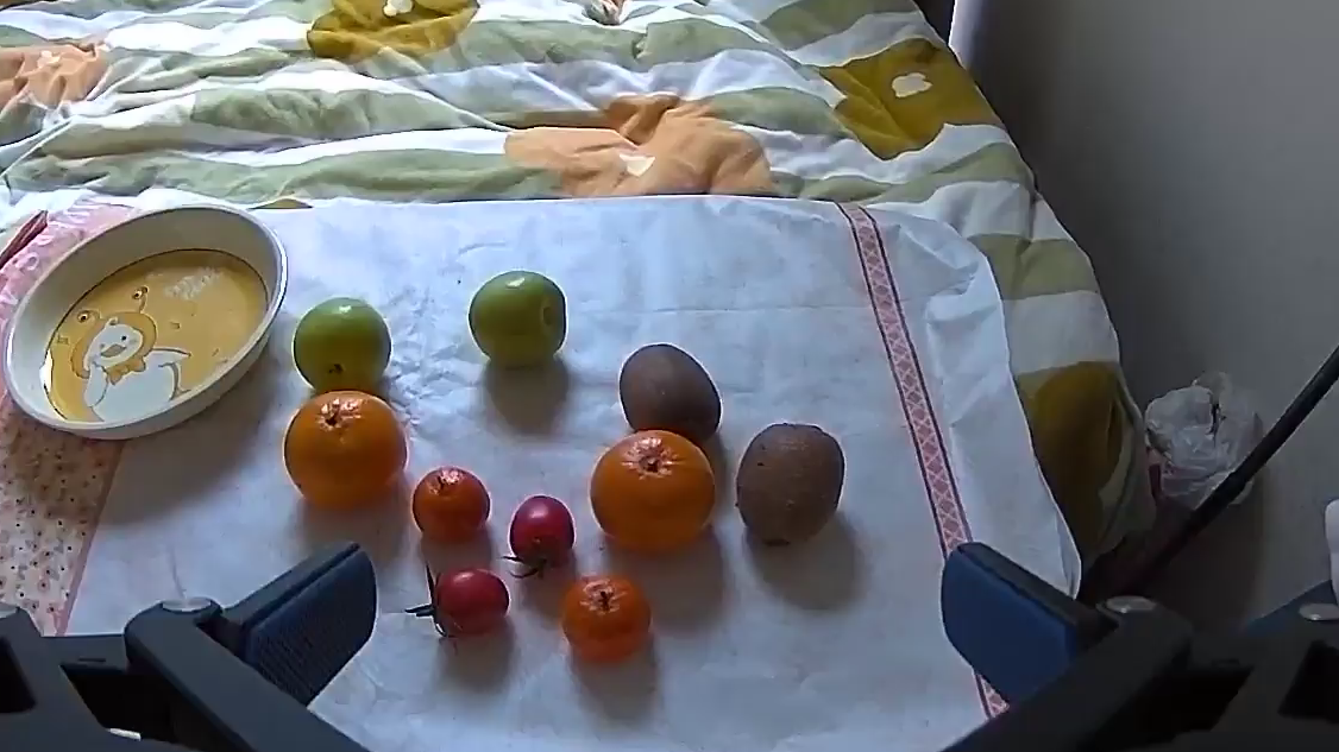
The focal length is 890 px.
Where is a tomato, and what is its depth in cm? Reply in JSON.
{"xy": [450, 498], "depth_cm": 40.4}
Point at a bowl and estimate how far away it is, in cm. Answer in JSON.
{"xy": [159, 310], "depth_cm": 51.5}
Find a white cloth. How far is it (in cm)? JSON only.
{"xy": [806, 663], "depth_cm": 37.8}
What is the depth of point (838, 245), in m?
0.573
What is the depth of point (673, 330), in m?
0.524
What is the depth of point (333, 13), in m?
1.144
